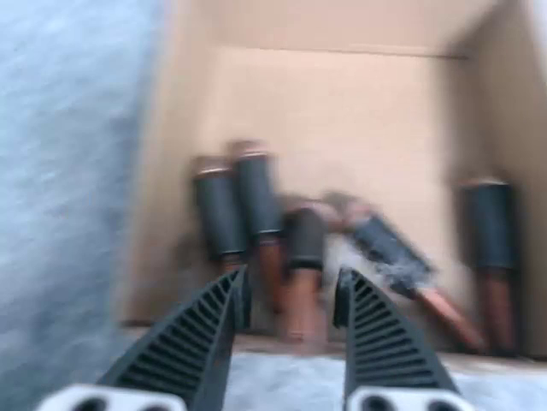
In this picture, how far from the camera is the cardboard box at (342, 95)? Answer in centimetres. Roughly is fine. 22 centimetres
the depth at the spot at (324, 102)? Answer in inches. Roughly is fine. 9 inches
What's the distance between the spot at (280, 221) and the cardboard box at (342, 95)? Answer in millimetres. 87 millimetres
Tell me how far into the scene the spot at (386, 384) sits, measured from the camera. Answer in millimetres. 81 millimetres
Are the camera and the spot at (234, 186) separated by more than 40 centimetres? no
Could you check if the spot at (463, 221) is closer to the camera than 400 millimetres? yes
